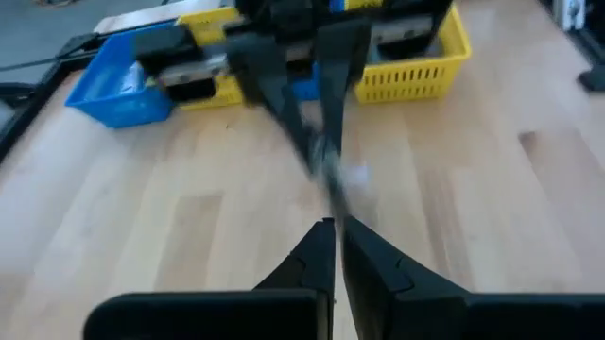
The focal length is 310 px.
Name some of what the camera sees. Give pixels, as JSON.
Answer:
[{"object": "film", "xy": [331, 179]}]

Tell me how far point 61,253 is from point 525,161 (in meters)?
0.441

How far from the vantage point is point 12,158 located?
42.2 centimetres

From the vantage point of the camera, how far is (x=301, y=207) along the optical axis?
276 mm

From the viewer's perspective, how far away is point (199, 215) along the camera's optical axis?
29.5cm

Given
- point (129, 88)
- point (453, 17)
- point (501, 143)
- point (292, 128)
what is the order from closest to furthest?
point (292, 128) < point (501, 143) < point (453, 17) < point (129, 88)

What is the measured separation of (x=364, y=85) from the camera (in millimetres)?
298

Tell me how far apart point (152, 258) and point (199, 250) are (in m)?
0.047

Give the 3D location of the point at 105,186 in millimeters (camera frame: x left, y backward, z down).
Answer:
(229, -348, 15)

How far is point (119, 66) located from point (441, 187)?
1.483ft

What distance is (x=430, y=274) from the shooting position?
0.066 meters

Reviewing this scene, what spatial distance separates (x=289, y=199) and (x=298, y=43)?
0.142 metres

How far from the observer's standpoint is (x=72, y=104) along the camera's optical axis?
13.94 inches

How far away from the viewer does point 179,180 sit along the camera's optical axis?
328 mm

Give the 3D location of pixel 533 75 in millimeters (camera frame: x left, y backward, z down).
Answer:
(-229, -303, -98)

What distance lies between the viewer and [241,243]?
0.879 feet

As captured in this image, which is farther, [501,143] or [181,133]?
[181,133]

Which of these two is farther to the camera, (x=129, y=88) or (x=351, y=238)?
(x=129, y=88)
